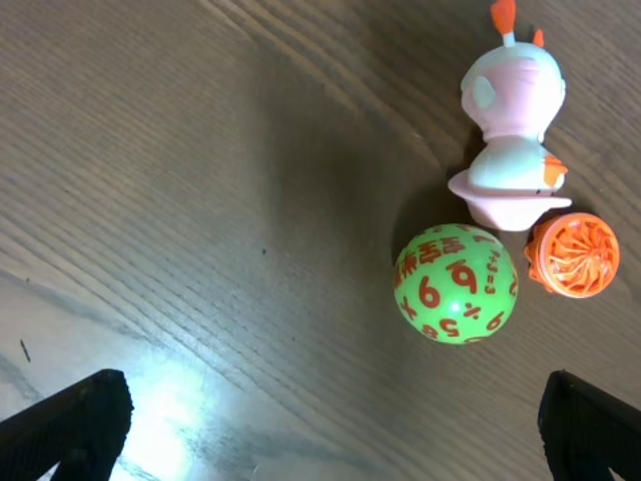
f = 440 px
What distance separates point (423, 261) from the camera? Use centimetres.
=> around 22.0 cm
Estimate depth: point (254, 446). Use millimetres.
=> around 261 mm
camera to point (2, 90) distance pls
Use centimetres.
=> around 24.7 cm
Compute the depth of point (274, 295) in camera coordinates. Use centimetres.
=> around 26.3 cm
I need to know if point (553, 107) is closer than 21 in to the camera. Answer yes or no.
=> yes
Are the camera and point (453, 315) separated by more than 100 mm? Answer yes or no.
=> yes
